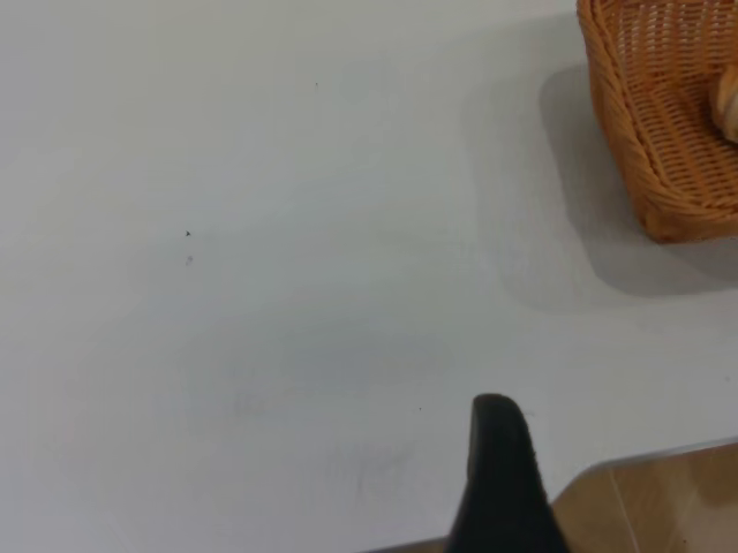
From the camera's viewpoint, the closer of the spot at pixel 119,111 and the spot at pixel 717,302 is the spot at pixel 717,302.
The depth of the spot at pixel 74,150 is 54 centimetres.
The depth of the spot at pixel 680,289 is 47 centimetres.
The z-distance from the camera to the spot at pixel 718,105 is 49 centimetres.
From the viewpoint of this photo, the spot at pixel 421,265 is 48 centimetres away.
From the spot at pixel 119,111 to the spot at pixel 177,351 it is 21 centimetres.
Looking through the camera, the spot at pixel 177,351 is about 46 centimetres away.
